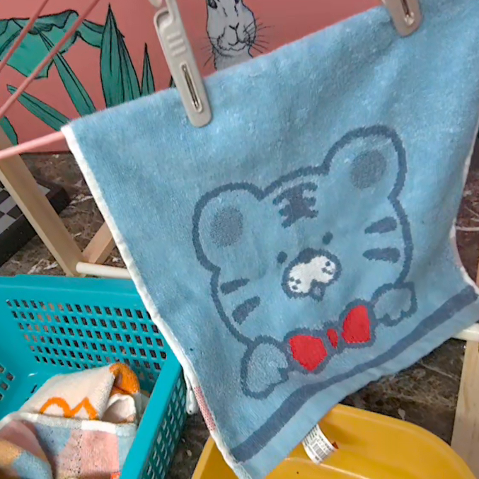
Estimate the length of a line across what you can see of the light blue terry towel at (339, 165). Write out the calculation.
Actual size ≈ 22.0 cm
Edge pixels: (283, 47), (428, 352)
Apparent size = √((428 - 283)² + (352 - 47)²) = 338 px
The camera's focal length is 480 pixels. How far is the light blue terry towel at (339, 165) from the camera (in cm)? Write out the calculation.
Distance = focal length · actual size / apparent size = 480 · 22.0 / 338 = 31.2 cm
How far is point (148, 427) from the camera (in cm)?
29.4
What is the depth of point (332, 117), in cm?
27.2
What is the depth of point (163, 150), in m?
0.24
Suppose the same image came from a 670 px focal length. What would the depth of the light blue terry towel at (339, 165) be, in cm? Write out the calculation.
Distance = focal length · actual size / apparent size = 670 · 22.0 / 338 = 43.6 cm
